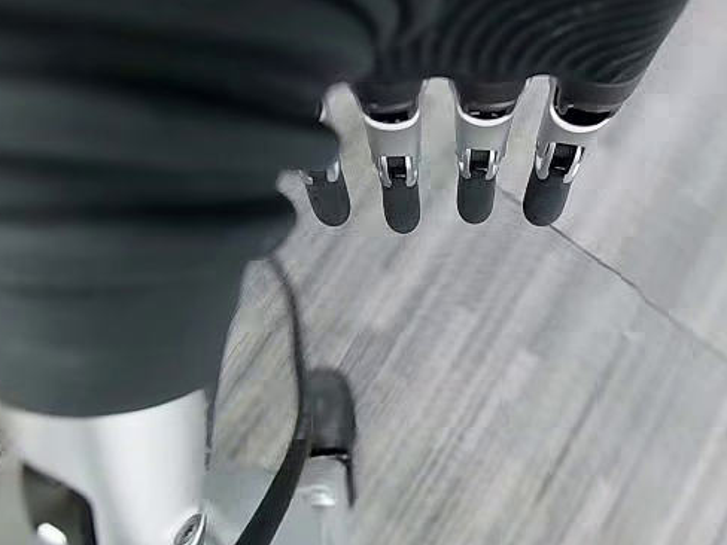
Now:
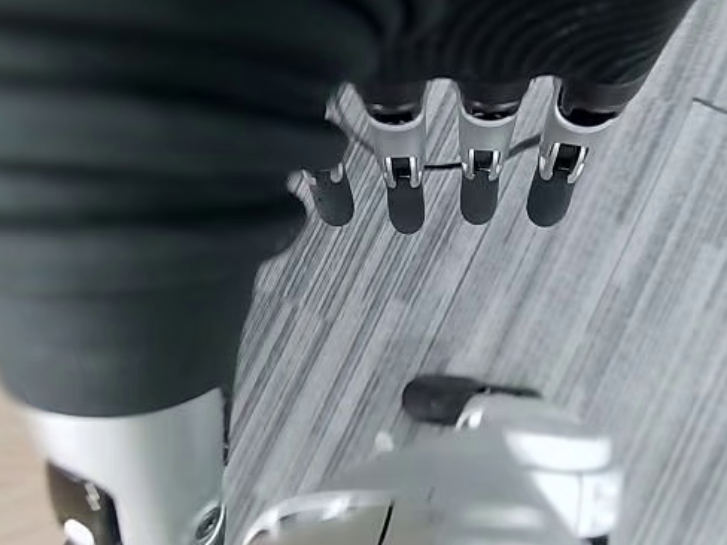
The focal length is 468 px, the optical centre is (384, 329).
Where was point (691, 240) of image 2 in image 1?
[446, 301]
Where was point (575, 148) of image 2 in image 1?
on the gripper
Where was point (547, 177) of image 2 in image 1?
on the gripper
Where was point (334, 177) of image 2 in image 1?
on the gripper
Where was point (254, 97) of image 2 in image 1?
on the gripper
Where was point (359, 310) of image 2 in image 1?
hidden
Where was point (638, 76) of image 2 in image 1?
on the gripper
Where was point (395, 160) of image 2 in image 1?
on the gripper
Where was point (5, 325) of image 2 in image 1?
on the gripper
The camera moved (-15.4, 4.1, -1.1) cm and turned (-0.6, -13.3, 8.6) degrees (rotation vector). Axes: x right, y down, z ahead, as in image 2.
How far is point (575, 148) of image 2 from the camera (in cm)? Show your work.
Same point in image 1: it moves with the camera, so can't triangulate
Estimated depth ~ 14.6 cm
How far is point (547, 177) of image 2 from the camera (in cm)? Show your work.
Same point in image 1: it moves with the camera, so can't triangulate
Estimated depth ~ 16.0 cm
